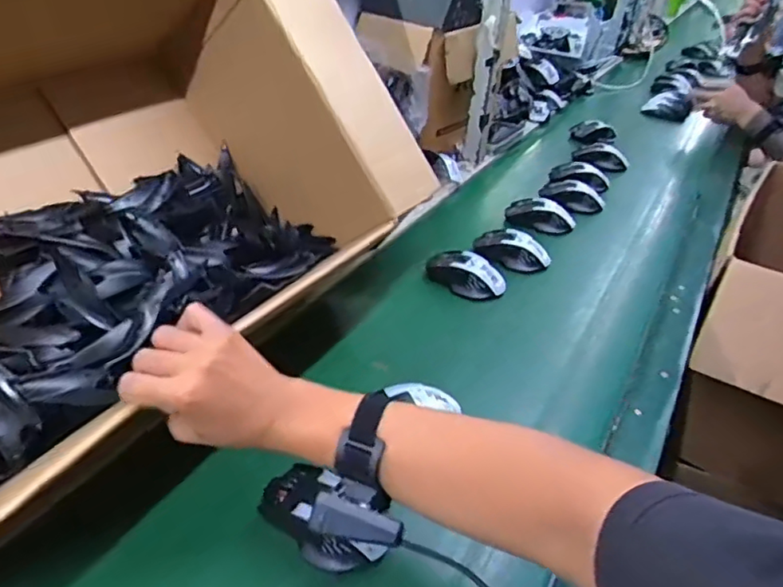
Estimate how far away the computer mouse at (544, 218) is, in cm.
100.4
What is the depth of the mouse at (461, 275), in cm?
84.2
